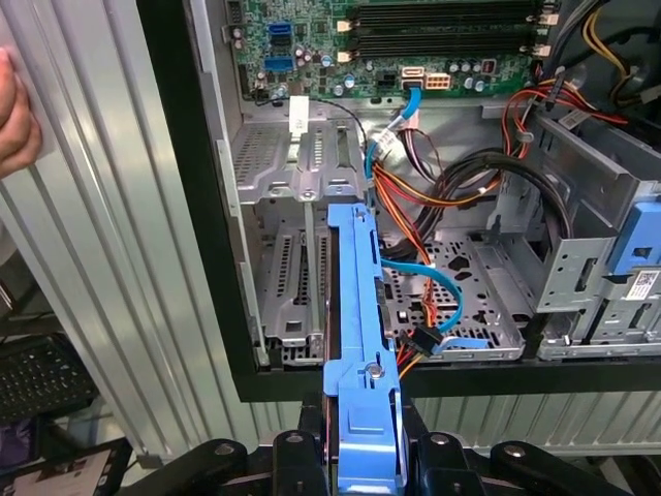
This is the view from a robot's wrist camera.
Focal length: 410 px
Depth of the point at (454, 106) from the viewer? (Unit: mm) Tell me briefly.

From where the picture was taken, the point at (454, 106) is about 355 mm away.

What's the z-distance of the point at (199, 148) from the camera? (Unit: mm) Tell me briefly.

Seen from the camera, the point at (199, 148) lies at a depth of 201 mm.

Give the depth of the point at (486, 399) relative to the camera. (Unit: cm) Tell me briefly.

In this image, the depth of the point at (486, 399) is roughly 60.6 cm.

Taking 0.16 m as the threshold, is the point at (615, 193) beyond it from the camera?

yes

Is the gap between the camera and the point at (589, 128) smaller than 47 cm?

yes

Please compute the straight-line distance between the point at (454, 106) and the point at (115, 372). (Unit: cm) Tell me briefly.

Taking depth into account, the point at (454, 106) and the point at (115, 372) are 55.2 cm apart.

